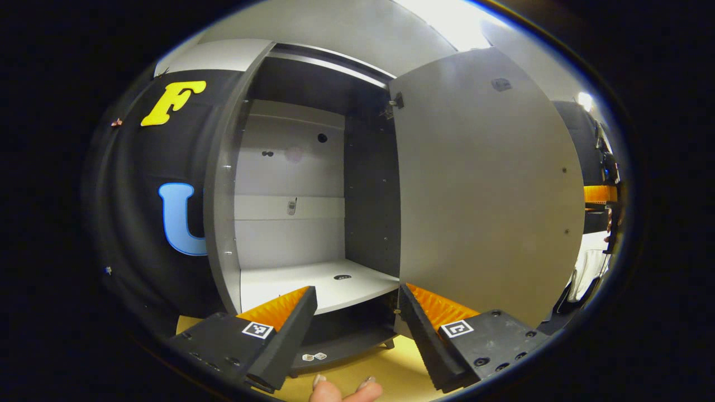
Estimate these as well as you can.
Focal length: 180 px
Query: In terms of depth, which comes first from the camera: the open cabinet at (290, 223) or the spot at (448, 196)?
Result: The spot at (448, 196).
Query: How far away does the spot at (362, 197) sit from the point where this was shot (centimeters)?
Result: 53.4 centimeters.
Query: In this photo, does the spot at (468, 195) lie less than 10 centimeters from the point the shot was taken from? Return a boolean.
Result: False
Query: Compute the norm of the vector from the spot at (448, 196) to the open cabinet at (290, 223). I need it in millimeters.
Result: 442 millimeters.
